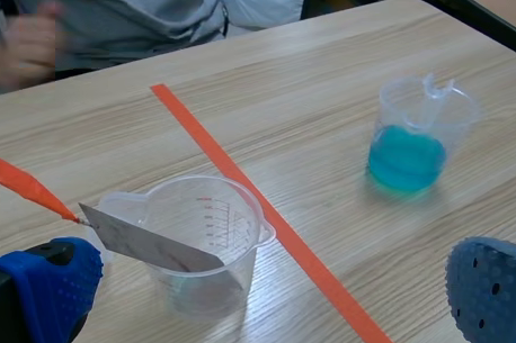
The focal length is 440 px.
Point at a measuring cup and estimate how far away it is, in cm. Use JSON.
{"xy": [421, 128], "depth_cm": 40.1}
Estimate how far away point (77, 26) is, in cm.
75.5
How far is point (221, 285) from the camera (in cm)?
31.1
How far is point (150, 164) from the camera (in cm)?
46.5
